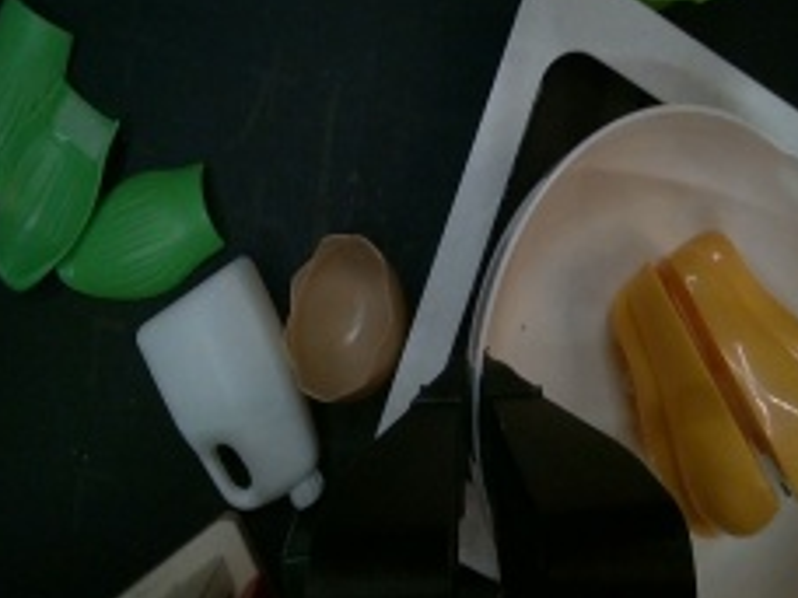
| object width the white bottle located at (236, 389) (cm) | 3.5 |
